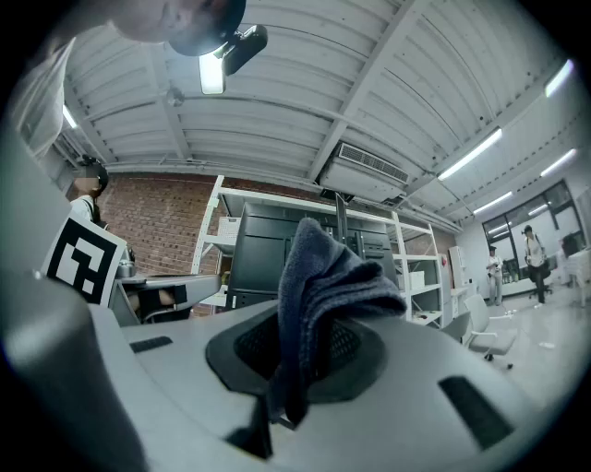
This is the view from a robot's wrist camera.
Does the spot at pixel x=224, y=150 appear closer to the camera than the spot at pixel x=338, y=154 in this picture?
A: Yes
B: No
B
Measure how much further back the spot at pixel x=417, y=210 is relative to the spot at pixel x=316, y=186.
A: 2 ft
B: 1 ft
B
What's the 3D distance the spot at pixel x=384, y=174 to the spot at pixel x=316, y=186?
A: 3 ft
B: 7 ft
A
Estimate the camera's range to the spot at pixel x=384, y=174.
A: 10 ft
B: 19 ft
C: 6 ft
D: 3 ft
C
